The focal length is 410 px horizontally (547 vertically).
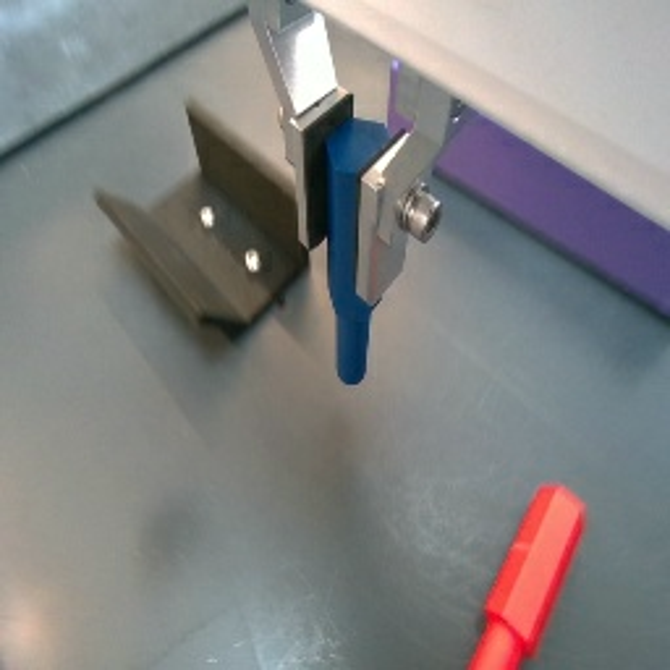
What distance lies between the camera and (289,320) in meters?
0.27

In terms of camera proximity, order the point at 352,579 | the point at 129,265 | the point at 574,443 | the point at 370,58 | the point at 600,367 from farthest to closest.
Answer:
the point at 370,58, the point at 129,265, the point at 600,367, the point at 574,443, the point at 352,579

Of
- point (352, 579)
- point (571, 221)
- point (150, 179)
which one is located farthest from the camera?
point (150, 179)

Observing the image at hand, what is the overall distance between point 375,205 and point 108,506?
189 mm

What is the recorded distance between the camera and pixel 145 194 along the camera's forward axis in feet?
1.07

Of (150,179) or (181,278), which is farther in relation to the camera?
(150,179)

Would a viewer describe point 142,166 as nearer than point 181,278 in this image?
No

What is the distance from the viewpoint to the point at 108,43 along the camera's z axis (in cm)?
39.1

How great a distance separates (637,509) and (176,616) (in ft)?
0.75

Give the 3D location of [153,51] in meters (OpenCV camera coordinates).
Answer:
(-0.177, -0.216, 0.410)

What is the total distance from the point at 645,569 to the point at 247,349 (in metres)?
0.22

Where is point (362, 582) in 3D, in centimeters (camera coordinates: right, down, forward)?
(1.7, 8.9, 19.4)

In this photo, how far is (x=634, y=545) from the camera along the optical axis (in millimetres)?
196

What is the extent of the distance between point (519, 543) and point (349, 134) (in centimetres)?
15.5

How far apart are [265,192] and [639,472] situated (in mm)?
246

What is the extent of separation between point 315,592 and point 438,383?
11.1cm

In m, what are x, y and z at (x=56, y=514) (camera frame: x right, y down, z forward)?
(-0.143, 0.071, 0.214)

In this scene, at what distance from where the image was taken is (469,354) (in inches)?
9.78

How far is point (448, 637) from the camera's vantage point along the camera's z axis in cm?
18.2

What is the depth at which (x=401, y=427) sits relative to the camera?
0.23m

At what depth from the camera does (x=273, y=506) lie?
0.696 feet

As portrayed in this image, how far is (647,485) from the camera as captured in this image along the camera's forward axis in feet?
0.69

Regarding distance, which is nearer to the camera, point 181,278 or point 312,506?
point 312,506
